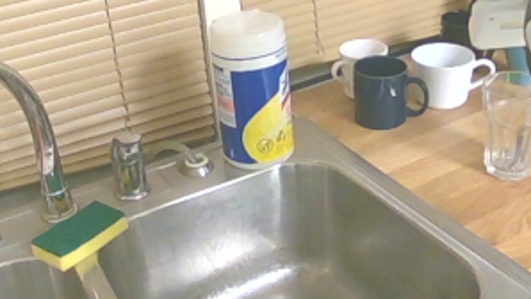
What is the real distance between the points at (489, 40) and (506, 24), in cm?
3.2
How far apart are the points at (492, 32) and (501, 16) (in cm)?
3.1
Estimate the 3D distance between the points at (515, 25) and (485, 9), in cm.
4.6
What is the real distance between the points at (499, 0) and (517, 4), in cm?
2.0
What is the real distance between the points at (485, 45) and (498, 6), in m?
0.064
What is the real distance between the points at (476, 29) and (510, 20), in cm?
4.0
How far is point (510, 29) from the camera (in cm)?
83.9
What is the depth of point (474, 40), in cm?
85.7
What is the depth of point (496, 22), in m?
0.827
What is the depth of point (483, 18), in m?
0.824
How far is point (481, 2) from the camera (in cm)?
82.1
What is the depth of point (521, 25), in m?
0.836
